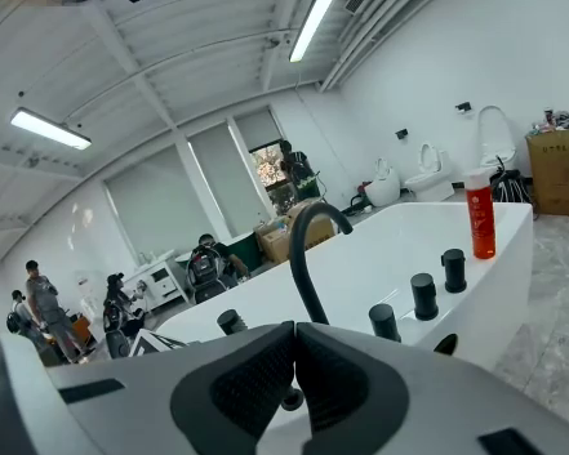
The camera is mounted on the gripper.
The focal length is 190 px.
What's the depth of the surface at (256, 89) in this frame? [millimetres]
Approx. 3654 mm.

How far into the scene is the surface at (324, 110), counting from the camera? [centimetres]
Approx. 432.5 cm.

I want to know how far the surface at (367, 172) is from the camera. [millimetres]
Approx. 4661 mm.

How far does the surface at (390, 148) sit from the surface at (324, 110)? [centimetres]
Approx. 187.2 cm.

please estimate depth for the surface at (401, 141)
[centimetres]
Approx. 347.8 cm.

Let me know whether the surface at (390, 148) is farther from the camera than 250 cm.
Yes.

